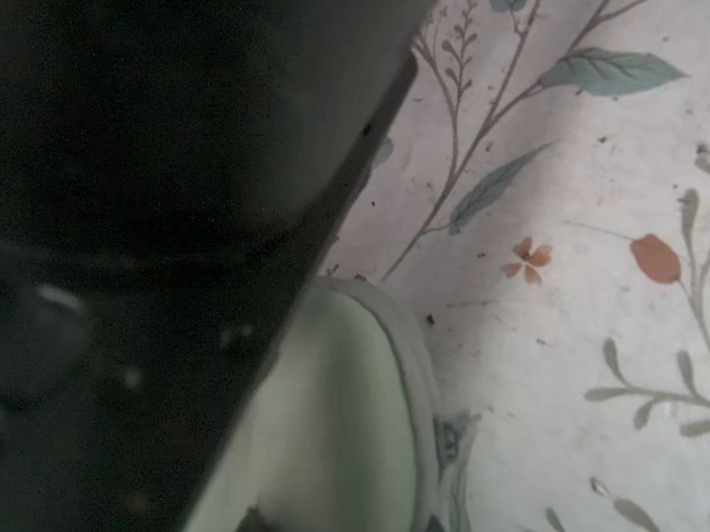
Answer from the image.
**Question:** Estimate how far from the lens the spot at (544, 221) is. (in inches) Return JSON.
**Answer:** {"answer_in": 4.5}

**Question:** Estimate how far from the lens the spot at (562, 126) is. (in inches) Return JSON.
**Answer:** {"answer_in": 4.7}

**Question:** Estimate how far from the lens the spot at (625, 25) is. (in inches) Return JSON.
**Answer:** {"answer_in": 4.7}

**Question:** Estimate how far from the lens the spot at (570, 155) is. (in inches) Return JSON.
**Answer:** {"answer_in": 4.6}

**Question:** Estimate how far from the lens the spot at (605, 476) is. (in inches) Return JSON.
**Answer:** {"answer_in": 3.9}

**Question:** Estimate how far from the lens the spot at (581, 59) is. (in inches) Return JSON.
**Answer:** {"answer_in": 4.7}

